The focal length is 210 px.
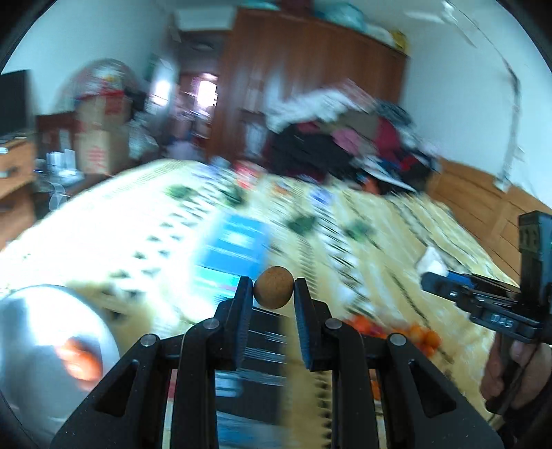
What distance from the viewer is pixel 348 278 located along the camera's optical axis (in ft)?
1.734

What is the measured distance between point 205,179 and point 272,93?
4.232ft

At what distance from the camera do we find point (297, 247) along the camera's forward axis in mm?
607

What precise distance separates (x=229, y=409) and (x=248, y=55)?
2.245 metres

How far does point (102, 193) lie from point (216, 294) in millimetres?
691

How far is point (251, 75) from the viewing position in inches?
62.07

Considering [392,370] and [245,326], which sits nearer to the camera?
[392,370]

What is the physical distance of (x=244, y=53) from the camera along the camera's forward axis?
1.460 metres

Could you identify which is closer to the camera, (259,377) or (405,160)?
(259,377)

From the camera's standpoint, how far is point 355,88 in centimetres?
148.8

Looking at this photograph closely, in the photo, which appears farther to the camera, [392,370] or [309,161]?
[309,161]

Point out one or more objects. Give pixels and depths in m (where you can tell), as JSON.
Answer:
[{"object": "metal bowl", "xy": [41, 311]}, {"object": "bed", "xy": [379, 242], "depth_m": 0.764}, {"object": "small round brown fruit", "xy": [274, 287], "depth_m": 0.108}]

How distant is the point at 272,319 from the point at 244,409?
0.127 m

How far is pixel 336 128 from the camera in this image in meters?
1.364

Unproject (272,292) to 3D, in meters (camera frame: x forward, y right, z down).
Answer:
(0.108, -0.002, 0.033)

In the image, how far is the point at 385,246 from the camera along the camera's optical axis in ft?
2.440

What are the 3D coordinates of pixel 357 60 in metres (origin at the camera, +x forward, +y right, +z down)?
(1.465, 0.798, -1.651)

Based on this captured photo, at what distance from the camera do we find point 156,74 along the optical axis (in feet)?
4.775
